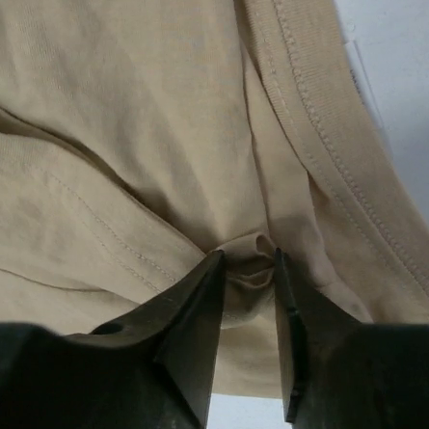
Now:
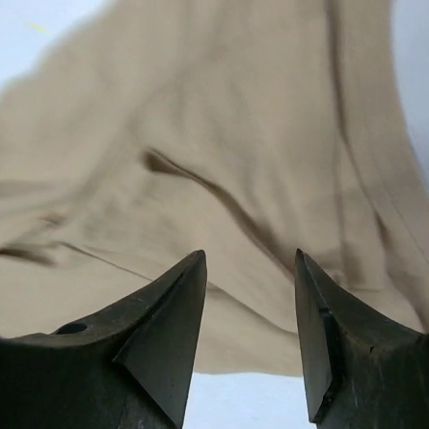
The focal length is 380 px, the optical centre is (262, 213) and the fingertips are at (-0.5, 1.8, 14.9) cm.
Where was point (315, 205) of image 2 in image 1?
[226, 172]
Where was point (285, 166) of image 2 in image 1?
[177, 119]
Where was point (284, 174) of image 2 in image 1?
[177, 130]
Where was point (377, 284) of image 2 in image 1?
[319, 277]
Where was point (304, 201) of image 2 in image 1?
[209, 167]
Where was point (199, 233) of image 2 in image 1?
[74, 216]
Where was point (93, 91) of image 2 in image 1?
out of view
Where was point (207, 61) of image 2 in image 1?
out of view
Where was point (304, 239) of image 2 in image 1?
[216, 217]
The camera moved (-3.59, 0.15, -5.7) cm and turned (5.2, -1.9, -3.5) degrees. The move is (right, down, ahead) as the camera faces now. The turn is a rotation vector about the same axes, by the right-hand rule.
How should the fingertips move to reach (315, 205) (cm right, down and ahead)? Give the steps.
Match in image 1: (226, 172)
Lens distortion: small
With the camera's turn undone = (226, 172) rotated by (-5.2, 1.9, 3.5) degrees = (240, 205)
Disparity in x = 240 - 315 = -75 px
Pixels from centre = 240 - 262 = -22 px
Depth = (focal length * move right - pixels from centre * move ahead) / disparity = (380 * (-3.59) - (-22) * (-5.7)) / (-75) = (-1364.2 - 125.4) / (-75) = -1489.6 / (-75) = 19.9 cm
Right of the camera = (x - centre x) * depth / focal length = (315 - 262) * 19.9 / 380 = 2.8 cm
Down from the camera = (y - centre y) * depth / focal length = (205 - 213) * 19.9 / 380 = -0.4 cm
Offset = (right, down, depth) - fingertips = (2.8, -0.4, 19.9) - (-0.5, 1.8, 14.9) = (3.3, -2.2, 5.0) cm
Would the fingertips close on that exact spot? no
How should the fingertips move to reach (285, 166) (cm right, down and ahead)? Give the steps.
Match in image 1: (177, 119)
Lens distortion: small
With the camera's turn undone = (177, 119) rotated by (-5.2, 1.9, 3.5) degrees = (196, 151)
Disparity in x = 196 - 285 = -89 px
Pixels from centre = 196 - 262 = -66 px
Depth = (focal length * move right - pixels from centre * move ahead) / disparity = (380 * (-3.59) - (-66) * (-5.7)) / (-89) = (-1364.2 - 376.2) / (-89) = -1740.4 / (-89) = 19.6 cm
Right of the camera = (x - centre x) * depth / focal length = (285 - 262) * 19.6 / 380 = 1.2 cm
Down from the camera = (y - centre y) * depth / focal length = (166 - 213) * 19.6 / 380 = -2.4 cm
Offset = (right, down, depth) - fingertips = (1.2, -2.4, 19.6) - (-0.5, 1.8, 14.9) = (1.7, -4.2, 4.7) cm
Would the fingertips close on that exact spot? no
